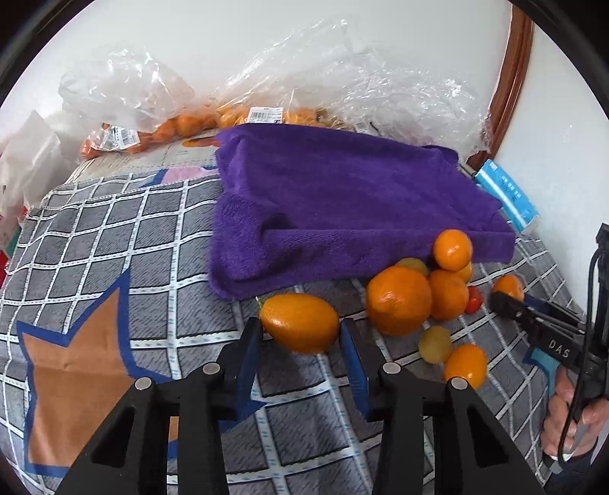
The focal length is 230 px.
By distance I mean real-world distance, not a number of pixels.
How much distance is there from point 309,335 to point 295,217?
0.316 feet

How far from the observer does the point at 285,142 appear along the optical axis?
10.07 inches

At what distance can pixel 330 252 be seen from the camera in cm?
14.2

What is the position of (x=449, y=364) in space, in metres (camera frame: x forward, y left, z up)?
(0.115, -0.094, -0.063)

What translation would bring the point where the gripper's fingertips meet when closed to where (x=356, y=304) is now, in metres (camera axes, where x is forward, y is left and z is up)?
(0.019, -0.037, 0.009)

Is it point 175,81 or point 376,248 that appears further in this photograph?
point 175,81

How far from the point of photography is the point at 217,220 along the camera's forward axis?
121 millimetres

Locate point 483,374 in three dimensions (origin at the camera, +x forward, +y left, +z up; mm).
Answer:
(100, -113, -68)

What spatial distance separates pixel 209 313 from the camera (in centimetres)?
12.5

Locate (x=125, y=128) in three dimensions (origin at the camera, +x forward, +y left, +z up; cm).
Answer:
(20.2, 22.9, 17.8)

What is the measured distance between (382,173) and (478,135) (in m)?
0.374

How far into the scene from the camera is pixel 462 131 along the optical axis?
379 millimetres

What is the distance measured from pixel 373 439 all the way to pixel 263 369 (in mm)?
70

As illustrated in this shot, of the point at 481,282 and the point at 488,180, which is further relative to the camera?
the point at 488,180

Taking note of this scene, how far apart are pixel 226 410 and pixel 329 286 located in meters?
0.107

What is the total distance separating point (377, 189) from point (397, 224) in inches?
2.27

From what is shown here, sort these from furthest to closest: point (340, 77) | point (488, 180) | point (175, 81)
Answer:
point (488, 180)
point (340, 77)
point (175, 81)

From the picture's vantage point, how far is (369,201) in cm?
22.6

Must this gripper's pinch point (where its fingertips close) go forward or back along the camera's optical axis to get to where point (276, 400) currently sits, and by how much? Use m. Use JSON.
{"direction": "back", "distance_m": 0.028}

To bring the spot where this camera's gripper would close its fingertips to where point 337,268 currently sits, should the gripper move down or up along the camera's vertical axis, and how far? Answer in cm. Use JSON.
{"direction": "up", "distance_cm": 3.2}

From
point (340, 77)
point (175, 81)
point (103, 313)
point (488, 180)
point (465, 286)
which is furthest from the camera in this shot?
point (488, 180)

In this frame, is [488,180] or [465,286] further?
[488,180]

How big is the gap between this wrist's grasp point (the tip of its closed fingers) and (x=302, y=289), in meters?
0.027

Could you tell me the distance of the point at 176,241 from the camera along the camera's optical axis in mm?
157

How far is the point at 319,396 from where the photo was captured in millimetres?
107

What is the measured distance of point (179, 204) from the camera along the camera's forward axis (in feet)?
0.609

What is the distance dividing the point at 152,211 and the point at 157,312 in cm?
10.3
